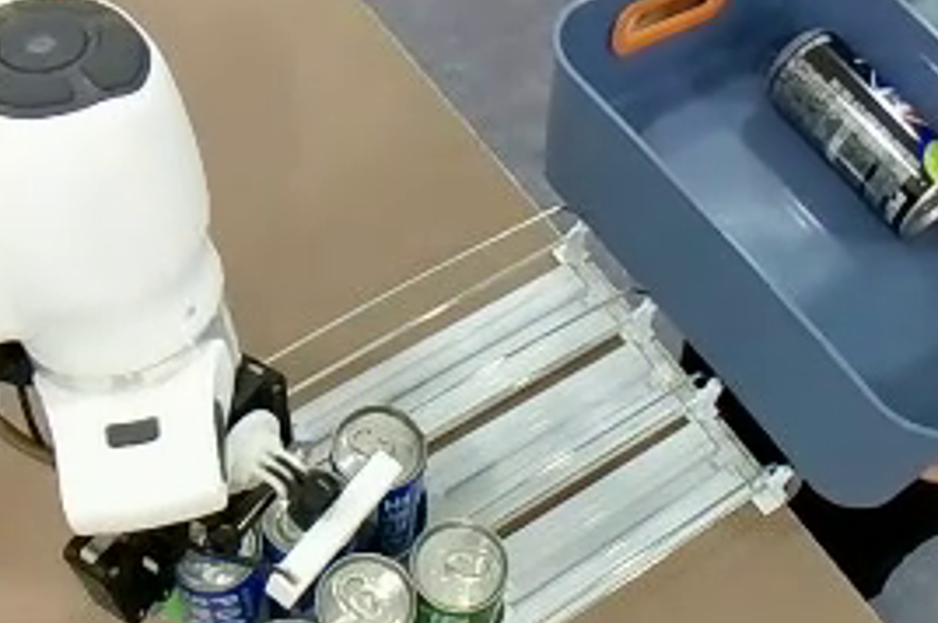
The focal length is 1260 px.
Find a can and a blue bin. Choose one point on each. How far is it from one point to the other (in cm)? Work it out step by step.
Can: pixel (831, 96), depth ~ 68.0 cm
Blue bin: pixel (908, 341), depth ~ 66.5 cm
Gap in the image plane ~ 14.4 cm
Depth gap = 68.0 - 66.5 = 1.5 cm
Straight-line distance = sqrt(gap in the image plane**2 + depth gap**2) = sqrt(14.4**2 + 1.5**2) = 14.5 cm
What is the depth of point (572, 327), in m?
0.880
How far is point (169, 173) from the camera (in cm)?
41.5
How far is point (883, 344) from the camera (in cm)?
66.1
